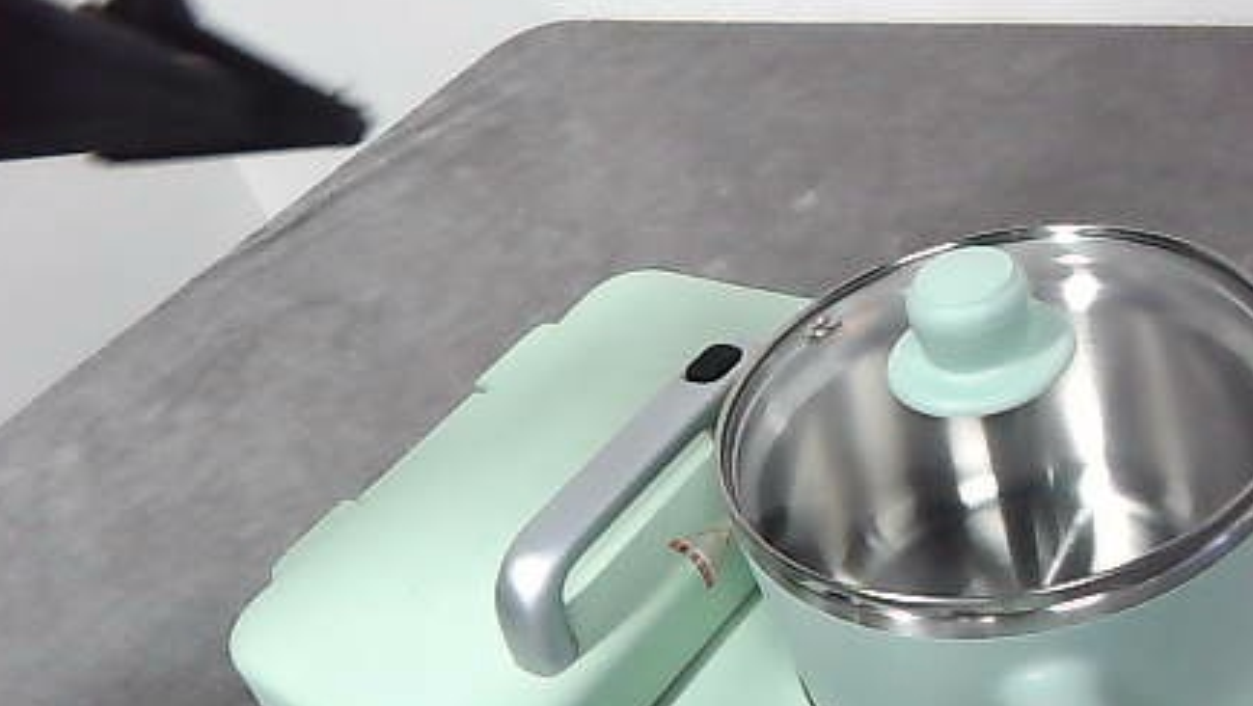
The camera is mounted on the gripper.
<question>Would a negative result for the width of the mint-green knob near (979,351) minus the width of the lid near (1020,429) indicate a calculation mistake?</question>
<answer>no</answer>
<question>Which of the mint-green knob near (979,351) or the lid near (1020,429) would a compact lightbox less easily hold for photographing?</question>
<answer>the lid</answer>
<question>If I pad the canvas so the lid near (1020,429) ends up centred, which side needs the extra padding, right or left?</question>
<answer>right</answer>
